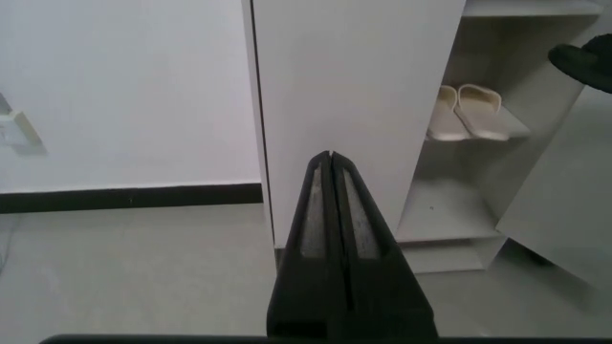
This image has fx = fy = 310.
Judging from the image, how far is the closed door at (345, 86) from point (588, 17)? -> About 39.9 centimeters.
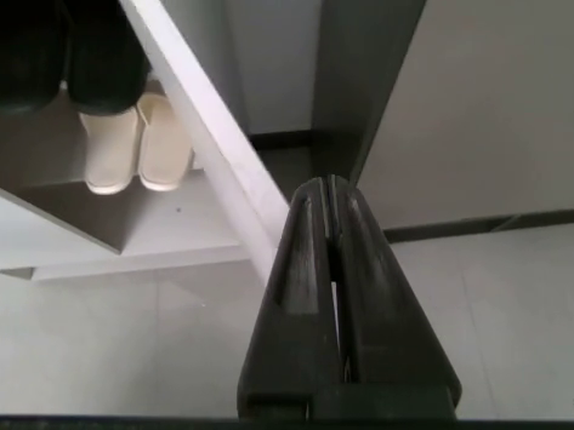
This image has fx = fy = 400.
Judging from the image, how far is the black slippers at (57, 51) from point (77, 149)? -> About 28.5 centimeters.
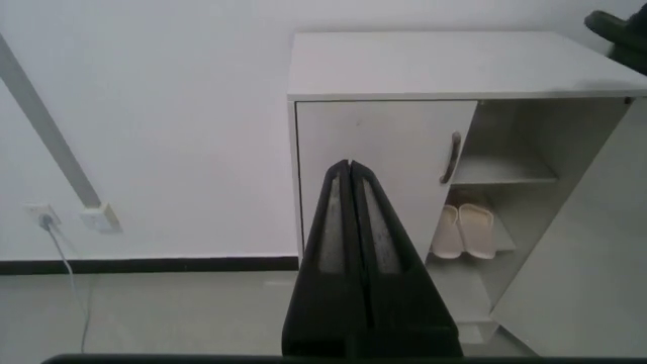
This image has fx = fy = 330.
Judging from the image, how far is point (575, 218) from the swung-out door at (580, 243)? -> About 5.3 centimeters.
